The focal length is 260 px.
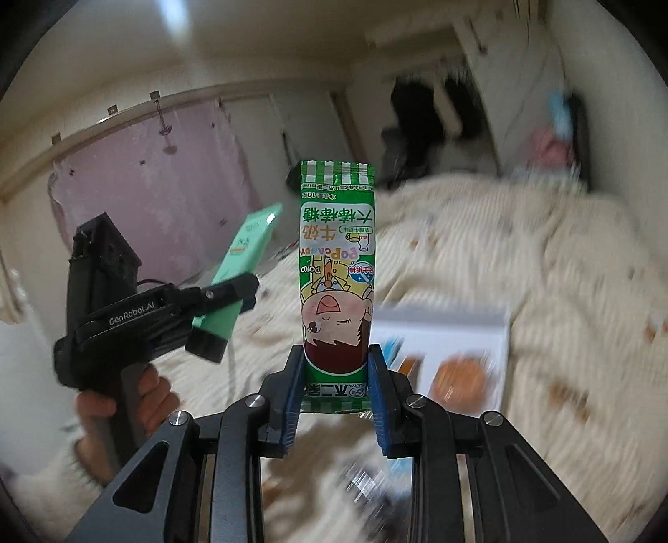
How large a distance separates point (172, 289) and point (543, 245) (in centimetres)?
50.6

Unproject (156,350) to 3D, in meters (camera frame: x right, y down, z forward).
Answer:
(-0.132, 0.047, 0.151)

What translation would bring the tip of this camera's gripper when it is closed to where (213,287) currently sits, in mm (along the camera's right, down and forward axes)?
(-85, -36, 32)

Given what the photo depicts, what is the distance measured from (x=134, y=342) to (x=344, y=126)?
294.7 centimetres

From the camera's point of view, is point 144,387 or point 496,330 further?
point 496,330

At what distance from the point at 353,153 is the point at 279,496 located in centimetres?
296.2

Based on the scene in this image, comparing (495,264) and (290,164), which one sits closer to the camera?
(495,264)

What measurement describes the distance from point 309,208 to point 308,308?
0.134 feet

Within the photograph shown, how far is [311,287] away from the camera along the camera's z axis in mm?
104

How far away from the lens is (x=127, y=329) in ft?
0.364

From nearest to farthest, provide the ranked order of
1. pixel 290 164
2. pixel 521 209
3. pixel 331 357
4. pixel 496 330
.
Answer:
pixel 331 357 < pixel 496 330 < pixel 521 209 < pixel 290 164

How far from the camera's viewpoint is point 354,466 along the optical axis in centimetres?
17.9

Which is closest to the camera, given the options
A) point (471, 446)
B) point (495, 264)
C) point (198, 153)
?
point (471, 446)

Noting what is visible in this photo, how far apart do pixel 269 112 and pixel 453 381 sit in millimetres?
2304

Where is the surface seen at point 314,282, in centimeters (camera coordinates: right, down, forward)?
(-0.9, -0.2, 10.4)

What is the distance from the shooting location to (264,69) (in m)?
1.457

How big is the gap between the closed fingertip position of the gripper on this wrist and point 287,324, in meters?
0.353

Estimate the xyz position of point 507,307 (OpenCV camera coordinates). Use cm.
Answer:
(24.7, 3.0, 31.3)

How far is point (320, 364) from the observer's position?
0.353 ft

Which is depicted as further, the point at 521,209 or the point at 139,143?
the point at 139,143

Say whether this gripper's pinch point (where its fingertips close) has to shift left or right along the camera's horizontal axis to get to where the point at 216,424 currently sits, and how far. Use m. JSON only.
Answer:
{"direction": "left", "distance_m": 0.039}

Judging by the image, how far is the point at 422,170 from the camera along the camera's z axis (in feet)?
7.279

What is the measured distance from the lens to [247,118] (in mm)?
1634

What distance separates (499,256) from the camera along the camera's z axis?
360 mm

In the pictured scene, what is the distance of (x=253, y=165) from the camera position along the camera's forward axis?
5.737 feet

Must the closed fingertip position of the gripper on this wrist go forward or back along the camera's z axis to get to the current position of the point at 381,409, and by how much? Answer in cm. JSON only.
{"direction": "back", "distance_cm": 5.4}

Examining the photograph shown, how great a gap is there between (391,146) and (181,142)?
1.987 metres
